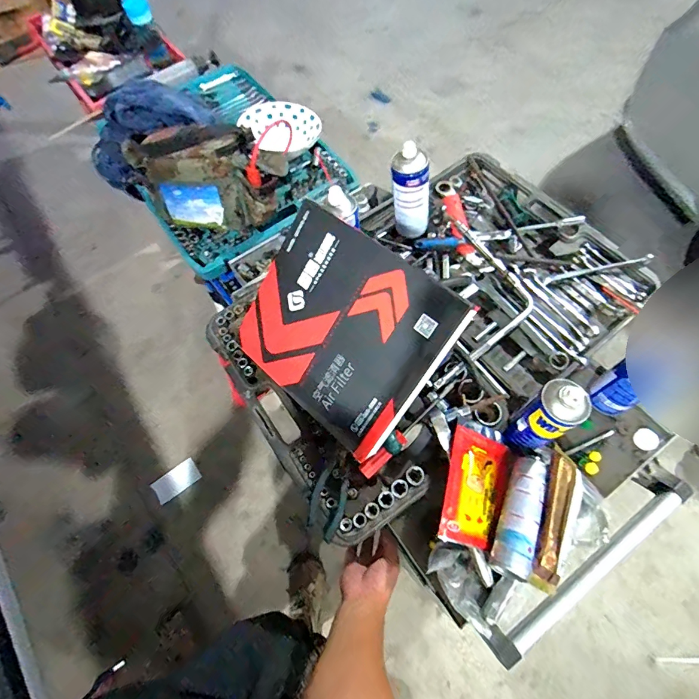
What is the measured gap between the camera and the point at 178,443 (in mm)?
1598

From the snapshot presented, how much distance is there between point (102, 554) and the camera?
1382 millimetres

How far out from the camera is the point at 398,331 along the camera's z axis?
1.724 ft

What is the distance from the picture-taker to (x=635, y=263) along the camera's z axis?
2.358ft

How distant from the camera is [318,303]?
1.924 ft

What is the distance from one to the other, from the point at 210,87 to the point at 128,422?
1.26 meters

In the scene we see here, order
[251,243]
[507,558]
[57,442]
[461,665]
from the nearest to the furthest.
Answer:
[507,558] < [251,243] < [461,665] < [57,442]

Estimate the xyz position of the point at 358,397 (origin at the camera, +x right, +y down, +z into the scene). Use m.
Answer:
(0.013, 0.066, 0.558)

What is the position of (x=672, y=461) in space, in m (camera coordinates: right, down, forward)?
(1.158, 0.402, 1.437)

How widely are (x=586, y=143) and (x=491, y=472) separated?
219.0cm

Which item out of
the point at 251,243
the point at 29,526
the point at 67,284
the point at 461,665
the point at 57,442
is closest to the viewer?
the point at 251,243

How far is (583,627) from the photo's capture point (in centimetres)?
132.0

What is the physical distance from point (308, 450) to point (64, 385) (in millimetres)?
1479

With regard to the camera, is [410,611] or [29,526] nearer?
[410,611]

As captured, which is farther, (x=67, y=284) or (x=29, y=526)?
(x=67, y=284)

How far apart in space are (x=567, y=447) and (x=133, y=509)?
147.6cm

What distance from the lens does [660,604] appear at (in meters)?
1.29

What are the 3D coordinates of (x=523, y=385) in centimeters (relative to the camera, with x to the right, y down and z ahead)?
(29.5, 6.1, 68.0)

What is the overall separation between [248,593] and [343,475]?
3.096 feet

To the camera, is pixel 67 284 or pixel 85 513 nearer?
pixel 85 513

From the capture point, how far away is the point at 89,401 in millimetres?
1619

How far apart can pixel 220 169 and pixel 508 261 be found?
0.57 metres

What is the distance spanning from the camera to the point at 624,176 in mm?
2048
